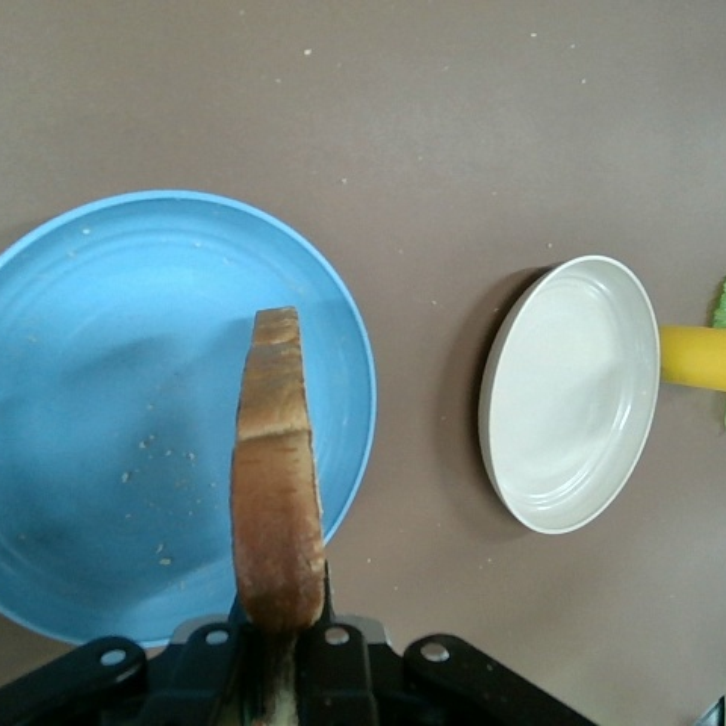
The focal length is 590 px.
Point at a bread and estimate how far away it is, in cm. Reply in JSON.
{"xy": [277, 525], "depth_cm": 11.0}
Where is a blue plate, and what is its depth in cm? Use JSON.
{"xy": [74, 431], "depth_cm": 24.7}
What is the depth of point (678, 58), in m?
0.47
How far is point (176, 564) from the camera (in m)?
0.28
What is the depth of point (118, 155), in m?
0.25
